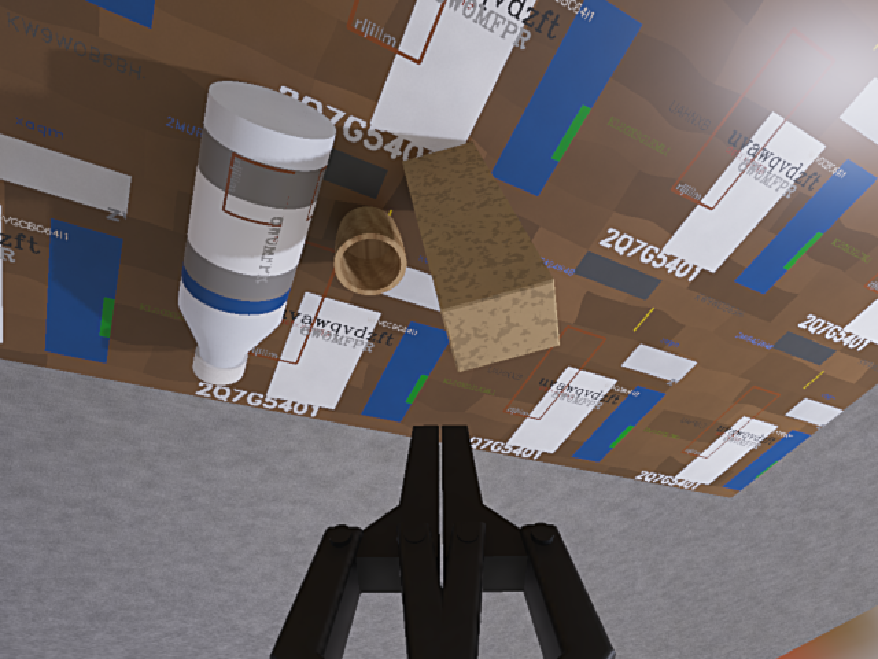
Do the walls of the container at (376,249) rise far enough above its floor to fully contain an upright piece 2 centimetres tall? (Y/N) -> Y
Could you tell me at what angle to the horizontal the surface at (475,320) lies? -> 0 deg
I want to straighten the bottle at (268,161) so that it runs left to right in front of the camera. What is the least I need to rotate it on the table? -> 67 deg
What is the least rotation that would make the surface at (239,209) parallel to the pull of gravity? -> 79 deg
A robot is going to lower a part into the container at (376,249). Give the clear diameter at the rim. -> 3 centimetres
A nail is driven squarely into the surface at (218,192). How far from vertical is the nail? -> 33 deg
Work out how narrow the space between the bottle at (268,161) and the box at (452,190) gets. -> 4 centimetres
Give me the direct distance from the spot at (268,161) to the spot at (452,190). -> 8 centimetres
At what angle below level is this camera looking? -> 50 deg
